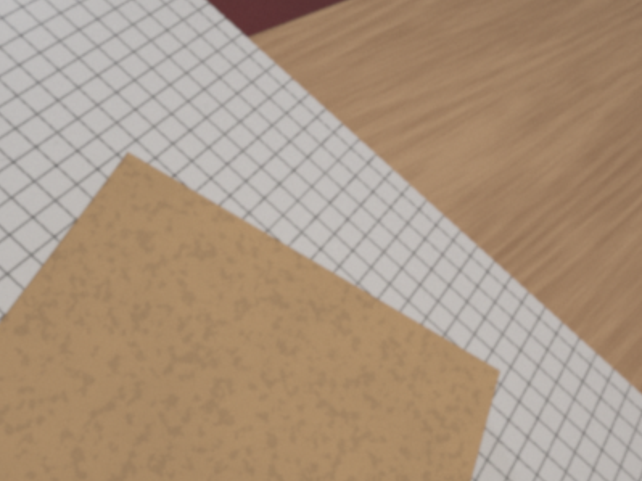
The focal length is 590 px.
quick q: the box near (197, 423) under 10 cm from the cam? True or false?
False.
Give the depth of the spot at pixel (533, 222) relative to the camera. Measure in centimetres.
Approx. 30.5 cm.
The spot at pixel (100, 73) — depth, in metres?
Approx. 0.244 m.
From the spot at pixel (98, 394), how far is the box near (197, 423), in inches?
Approx. 1.2 in.
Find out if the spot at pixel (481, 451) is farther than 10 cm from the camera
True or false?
True.
